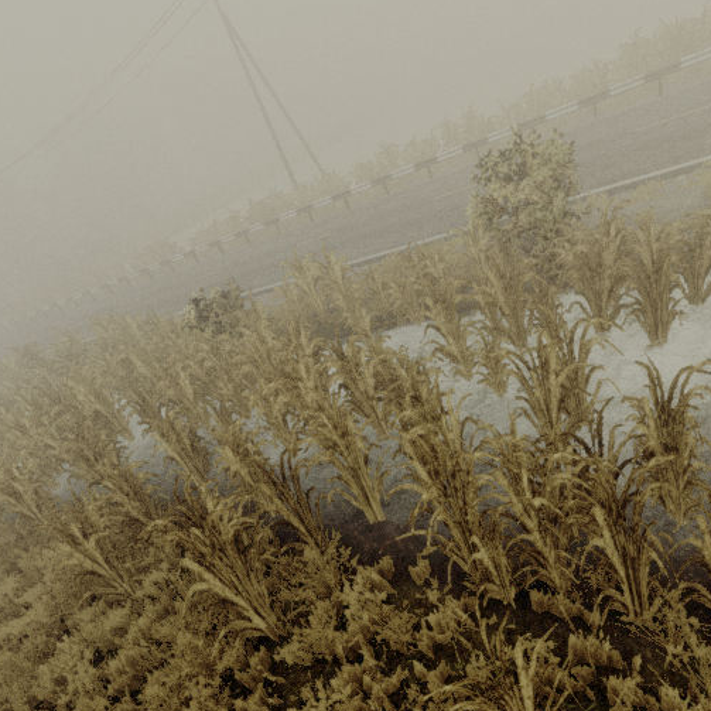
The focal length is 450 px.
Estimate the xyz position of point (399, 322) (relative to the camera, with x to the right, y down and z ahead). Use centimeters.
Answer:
(95, -75, 1034)

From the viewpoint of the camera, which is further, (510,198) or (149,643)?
(510,198)

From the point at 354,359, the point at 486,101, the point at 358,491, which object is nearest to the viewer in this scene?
the point at 358,491

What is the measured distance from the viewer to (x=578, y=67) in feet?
110

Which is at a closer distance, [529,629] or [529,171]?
[529,629]

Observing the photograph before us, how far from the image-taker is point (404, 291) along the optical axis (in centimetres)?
934

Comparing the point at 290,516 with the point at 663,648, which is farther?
the point at 290,516

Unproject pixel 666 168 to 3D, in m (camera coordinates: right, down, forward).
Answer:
(6.97, -4.23, 10.84)

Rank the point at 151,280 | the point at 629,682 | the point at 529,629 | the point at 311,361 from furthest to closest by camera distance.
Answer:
1. the point at 151,280
2. the point at 311,361
3. the point at 529,629
4. the point at 629,682

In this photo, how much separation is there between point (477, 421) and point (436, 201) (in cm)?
1218

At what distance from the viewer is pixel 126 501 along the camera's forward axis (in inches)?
272

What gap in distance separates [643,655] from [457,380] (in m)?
4.67

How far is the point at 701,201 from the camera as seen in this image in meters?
9.34

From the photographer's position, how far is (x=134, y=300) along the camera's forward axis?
2290 cm

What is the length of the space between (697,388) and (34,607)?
8.68 metres

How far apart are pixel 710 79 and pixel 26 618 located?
21.9 metres

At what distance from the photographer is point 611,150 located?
12982 millimetres

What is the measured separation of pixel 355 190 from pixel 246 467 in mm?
16905

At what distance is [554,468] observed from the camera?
16.1 ft

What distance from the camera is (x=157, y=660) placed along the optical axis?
5.34 meters
